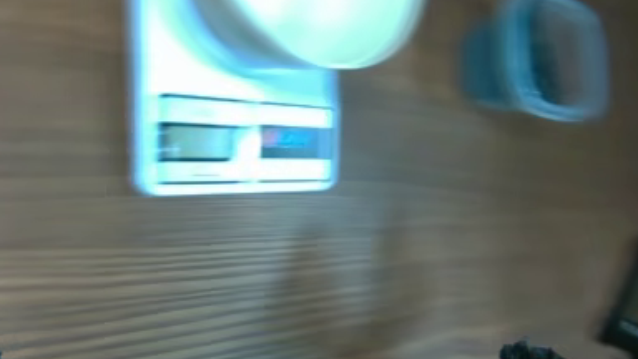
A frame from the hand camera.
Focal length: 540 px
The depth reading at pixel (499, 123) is 59.5 centimetres.
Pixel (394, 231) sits 47.9 centimetres from the camera.
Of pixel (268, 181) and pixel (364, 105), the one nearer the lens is pixel (268, 181).
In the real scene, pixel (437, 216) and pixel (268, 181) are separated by 20.9 centimetres, point to point.
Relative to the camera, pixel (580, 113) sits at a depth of 56.4 centimetres.
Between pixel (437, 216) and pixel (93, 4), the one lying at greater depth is pixel (437, 216).
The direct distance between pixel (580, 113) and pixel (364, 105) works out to 24.4 centimetres.
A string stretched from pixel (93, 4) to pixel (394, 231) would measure 30.1 centimetres.
